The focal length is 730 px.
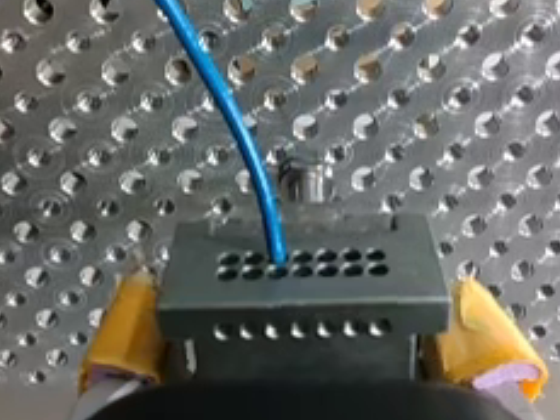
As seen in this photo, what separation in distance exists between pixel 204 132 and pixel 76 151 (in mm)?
44

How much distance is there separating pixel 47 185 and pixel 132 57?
58mm

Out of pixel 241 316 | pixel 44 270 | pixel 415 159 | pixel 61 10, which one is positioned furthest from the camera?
pixel 44 270

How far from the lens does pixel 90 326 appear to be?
0.287 meters

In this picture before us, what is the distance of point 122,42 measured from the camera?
0.227 metres

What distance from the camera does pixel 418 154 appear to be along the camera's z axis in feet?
0.806

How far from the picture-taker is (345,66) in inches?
9.06

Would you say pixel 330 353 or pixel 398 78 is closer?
pixel 330 353

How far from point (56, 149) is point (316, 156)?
87 millimetres

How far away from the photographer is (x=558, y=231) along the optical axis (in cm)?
26.2

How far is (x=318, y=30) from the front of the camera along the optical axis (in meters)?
0.224

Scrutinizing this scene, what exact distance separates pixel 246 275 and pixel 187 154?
134 millimetres

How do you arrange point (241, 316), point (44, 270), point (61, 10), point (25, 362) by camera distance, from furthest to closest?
point (25, 362) → point (44, 270) → point (61, 10) → point (241, 316)

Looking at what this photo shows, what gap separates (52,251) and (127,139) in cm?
5.6

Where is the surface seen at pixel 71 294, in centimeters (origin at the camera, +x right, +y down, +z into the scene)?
(-8.0, 3.2, 28.2)

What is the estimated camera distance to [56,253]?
0.890ft

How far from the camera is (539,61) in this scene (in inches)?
9.00

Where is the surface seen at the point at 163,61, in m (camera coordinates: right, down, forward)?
(-0.037, -0.047, 0.230)

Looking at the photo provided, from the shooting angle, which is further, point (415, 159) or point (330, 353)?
point (415, 159)

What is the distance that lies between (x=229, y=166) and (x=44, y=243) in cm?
7.5

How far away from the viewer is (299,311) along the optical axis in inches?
4.36

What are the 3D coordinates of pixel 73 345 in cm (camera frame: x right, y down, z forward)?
(-8.2, 5.4, 29.3)

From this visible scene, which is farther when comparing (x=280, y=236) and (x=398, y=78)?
(x=398, y=78)
